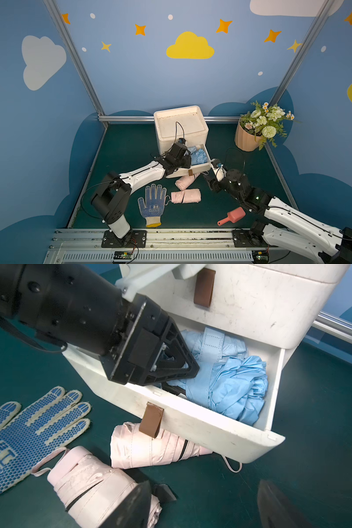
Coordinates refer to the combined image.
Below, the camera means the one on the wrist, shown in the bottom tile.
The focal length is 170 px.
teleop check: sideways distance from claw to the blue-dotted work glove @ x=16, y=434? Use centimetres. 31.6 cm left to line up with the blue-dotted work glove @ x=16, y=434.
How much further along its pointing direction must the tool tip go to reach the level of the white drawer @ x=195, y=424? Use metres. 0.095 m forward.
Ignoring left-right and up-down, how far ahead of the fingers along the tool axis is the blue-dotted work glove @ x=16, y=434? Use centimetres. 16.3 cm or so.
